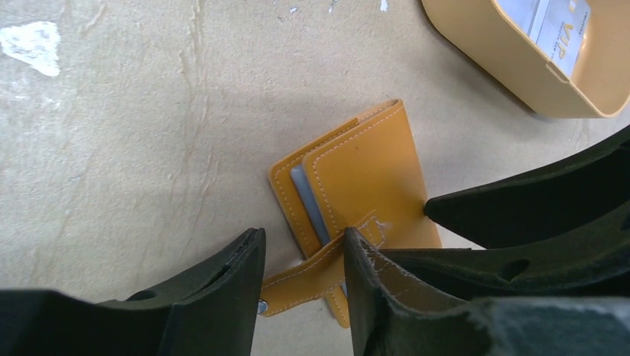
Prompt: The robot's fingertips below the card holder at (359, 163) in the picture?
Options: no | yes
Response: yes

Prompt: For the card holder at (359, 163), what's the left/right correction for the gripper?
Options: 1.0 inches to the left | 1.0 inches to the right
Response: 1.0 inches to the right

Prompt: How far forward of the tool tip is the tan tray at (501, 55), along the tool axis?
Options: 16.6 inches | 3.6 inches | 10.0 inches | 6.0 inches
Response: 3.6 inches

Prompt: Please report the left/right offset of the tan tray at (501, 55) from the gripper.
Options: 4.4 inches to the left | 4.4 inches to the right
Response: 4.4 inches to the right

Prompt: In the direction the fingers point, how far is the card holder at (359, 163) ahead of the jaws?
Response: 1.0 inches.

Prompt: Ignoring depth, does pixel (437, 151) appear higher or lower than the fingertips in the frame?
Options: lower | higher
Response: higher

